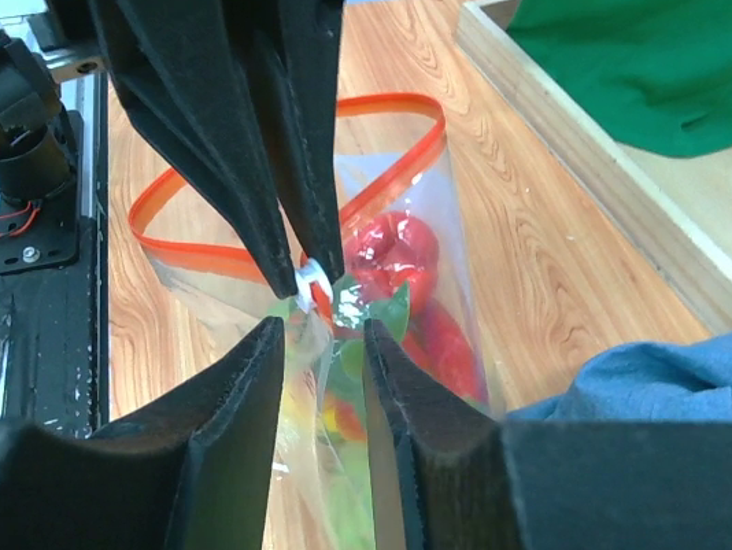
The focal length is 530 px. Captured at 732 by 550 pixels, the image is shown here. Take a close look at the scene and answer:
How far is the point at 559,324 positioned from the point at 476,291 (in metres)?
0.072

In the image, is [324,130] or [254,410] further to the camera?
[324,130]

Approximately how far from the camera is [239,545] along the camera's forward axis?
85mm

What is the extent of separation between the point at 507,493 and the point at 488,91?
0.631 meters

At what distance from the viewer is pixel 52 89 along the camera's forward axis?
0.406 m

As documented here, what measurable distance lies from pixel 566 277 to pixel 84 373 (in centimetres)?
40.4

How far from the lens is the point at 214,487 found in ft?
0.224

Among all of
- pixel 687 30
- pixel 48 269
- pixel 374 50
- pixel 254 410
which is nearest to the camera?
pixel 254 410

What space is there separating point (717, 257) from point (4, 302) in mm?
574

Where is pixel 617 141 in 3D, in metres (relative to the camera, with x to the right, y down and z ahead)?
(0.264, -0.140, 0.563)

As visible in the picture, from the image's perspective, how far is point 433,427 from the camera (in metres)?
0.076

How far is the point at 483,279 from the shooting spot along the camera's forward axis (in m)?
0.466

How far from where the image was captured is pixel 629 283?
47.2cm

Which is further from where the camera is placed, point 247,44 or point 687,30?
point 687,30

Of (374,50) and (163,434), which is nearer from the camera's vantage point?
(163,434)

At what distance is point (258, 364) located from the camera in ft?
0.346

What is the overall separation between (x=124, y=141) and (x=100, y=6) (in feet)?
1.539

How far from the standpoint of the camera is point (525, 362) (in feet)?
1.395

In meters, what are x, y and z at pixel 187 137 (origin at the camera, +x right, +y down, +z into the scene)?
(-0.050, -0.039, 0.147)

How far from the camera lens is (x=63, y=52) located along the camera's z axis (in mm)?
146

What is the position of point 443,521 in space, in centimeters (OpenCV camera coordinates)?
(0.7, 2.3, 5.0)

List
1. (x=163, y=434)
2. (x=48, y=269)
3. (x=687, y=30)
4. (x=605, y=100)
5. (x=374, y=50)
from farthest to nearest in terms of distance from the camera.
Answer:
(x=374, y=50) → (x=605, y=100) → (x=687, y=30) → (x=48, y=269) → (x=163, y=434)

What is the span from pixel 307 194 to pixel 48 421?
344mm
